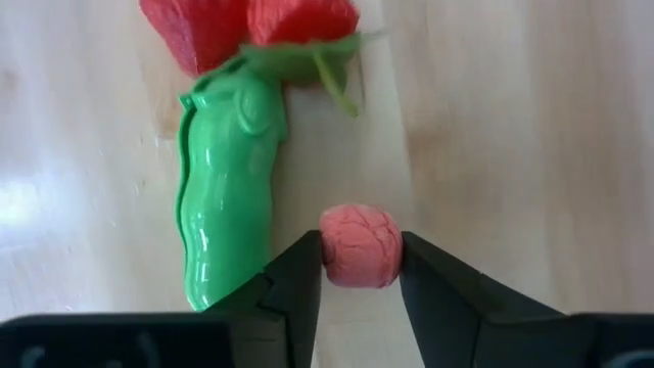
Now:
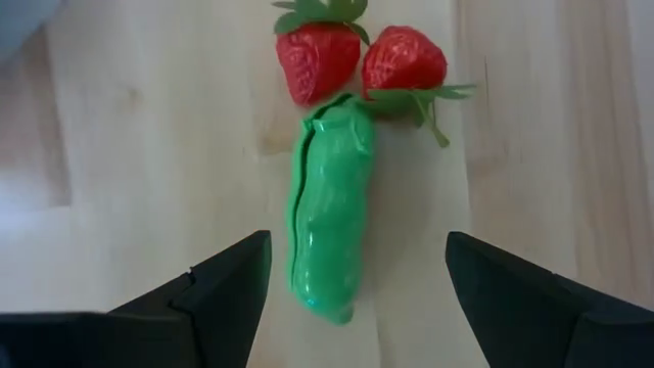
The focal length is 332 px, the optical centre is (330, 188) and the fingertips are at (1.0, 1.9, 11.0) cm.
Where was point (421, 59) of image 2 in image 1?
[308, 3]
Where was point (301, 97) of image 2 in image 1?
[188, 64]
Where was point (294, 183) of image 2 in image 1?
[178, 174]
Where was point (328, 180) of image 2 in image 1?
[216, 168]
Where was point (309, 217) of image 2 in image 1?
[197, 213]
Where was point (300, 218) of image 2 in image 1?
[187, 214]
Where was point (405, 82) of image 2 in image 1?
[297, 36]
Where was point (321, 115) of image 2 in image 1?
[205, 86]
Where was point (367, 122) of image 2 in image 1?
[264, 90]
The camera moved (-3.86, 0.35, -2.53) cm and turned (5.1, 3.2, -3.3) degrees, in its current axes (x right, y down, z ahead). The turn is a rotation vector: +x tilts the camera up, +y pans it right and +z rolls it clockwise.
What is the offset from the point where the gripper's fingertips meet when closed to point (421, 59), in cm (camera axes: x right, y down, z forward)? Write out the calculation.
Same point in image 1: (308, 3)
Lens distortion: small
Without the rotation = (308, 3) rotated by (-5.1, -3.2, 3.3) degrees = (300, 38)
Parallax in x = 300 - 421 = -121 px
Pixels from centre = 300 - 330 = -30 px
Depth = (focal length * move right - pixels from centre * move ahead) / parallax = (332 * (-3.86) - (-30) * (-2.53)) / (-121) = (-1281.52 - 75.9) / (-121) = -1357.42 / (-121) = 11.2 cm
Right of the camera = (x - centre x) * depth / focal length = (421 - 330) * 11.2 / 332 = 3.1 cm
Down from the camera = (y - centre y) * depth / focal length = (59 - 188) * 11.2 / 332 = -4.4 cm
From the fingertips = (right, down, depth) - fingertips = (3.1, -4.4, 11.2) - (1.0, 1.9, 11.0) = (2.1, -6.3, 0.2) cm
Between the fingers? no
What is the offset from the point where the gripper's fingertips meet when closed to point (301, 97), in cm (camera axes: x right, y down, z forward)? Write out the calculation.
Same point in image 1: (188, 64)
Lens distortion: small
Without the rotation = (188, 64) rotated by (-5.1, -3.2, 3.3) degrees = (177, 86)
Parallax in x = 177 - 301 = -124 px
Pixels from centre = 177 - 330 = -153 px
Depth = (focal length * move right - pixels from centre * move ahead) / parallax = (332 * (-3.86) - (-153) * (-2.53)) / (-124) = (-1281.52 - 387.09) / (-124) = -1668.61 / (-124) = 13.5 cm
Right of the camera = (x - centre x) * depth / focal length = (301 - 330) * 13.5 / 332 = -1.2 cm
Down from the camera = (y - centre y) * depth / focal length = (97 - 188) * 13.5 / 332 = -3.7 cm
From the fingertips = (right, down, depth) - fingertips = (-1.2, -3.7, 13.5) - (1.0, 1.9, 11.0) = (-2.2, -5.6, 2.5) cm
Between the fingers? no
